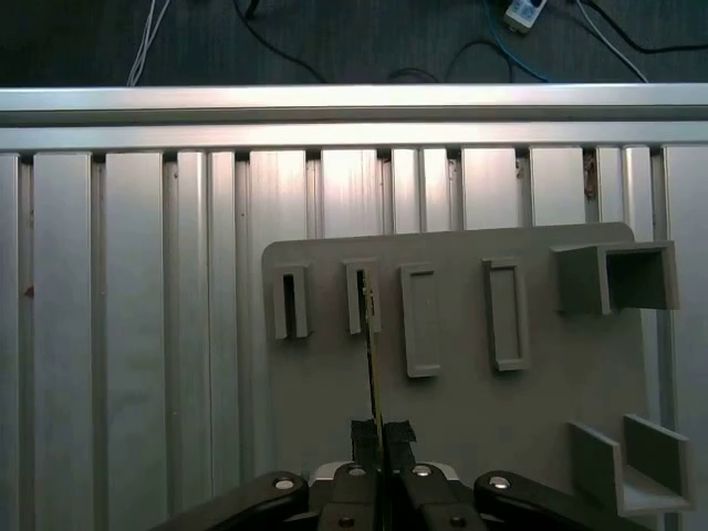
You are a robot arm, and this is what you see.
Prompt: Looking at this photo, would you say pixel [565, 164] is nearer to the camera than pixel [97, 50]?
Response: Yes.

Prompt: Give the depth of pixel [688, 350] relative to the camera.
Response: Around 9.8 inches.

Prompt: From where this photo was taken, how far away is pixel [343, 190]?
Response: Around 9.7 inches.

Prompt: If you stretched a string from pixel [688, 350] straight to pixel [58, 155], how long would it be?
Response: Around 14.8 inches.

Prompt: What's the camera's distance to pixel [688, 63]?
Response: Around 45.0 inches.

